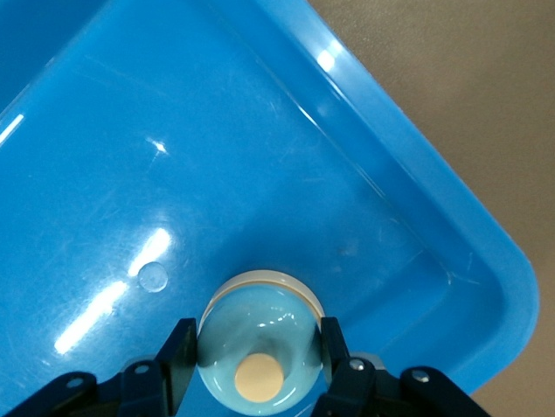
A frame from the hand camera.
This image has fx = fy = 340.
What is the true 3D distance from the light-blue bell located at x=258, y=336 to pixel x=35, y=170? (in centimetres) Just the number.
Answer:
13.9
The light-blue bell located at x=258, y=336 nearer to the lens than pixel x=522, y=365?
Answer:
yes
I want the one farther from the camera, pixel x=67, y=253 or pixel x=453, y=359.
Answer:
pixel x=67, y=253
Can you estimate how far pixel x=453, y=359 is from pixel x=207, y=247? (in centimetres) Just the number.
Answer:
12.5
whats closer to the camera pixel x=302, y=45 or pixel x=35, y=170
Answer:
pixel x=302, y=45
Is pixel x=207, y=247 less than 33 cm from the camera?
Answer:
yes
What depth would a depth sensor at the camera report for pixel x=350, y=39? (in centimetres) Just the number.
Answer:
15.9
